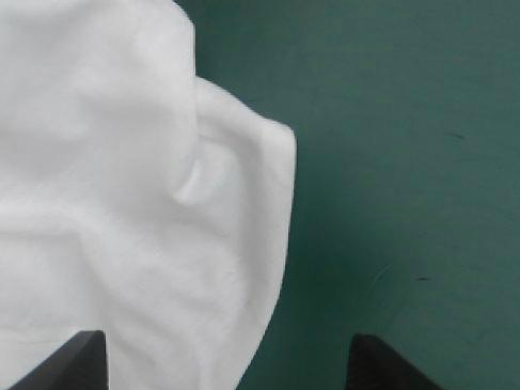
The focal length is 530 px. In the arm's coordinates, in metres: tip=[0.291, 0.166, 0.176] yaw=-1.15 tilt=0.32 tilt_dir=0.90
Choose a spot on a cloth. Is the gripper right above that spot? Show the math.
Cloth: pixel (74, 184)
Where the gripper would land: (257, 296)
Offset right in the picture ≈ -0.076 m
Offset up in the picture ≈ 0.043 m
Picture right, in the arm's axes = (cos(yaw), sin(yaw)) = (cos(-1.15), sin(-1.15)) = (0.408, -0.913)
Picture up, in the arm's axes = (-sin(yaw), cos(yaw)) = (0.913, 0.408)
Move = offset right × picture right + offset up × picture up = -0.076 × (0.408, -0.913) + 0.043 × (0.913, 0.408) = (0.008, 0.087) m
Goal = tip + move = (0.291, 0.166) + (0.008, 0.087) = (0.299, 0.253) m
Distance to move = √(0.008² + 0.087²) = 0.087 m
Lined up (within 0.02 m)? 0.087 ≥ 0.02, so no
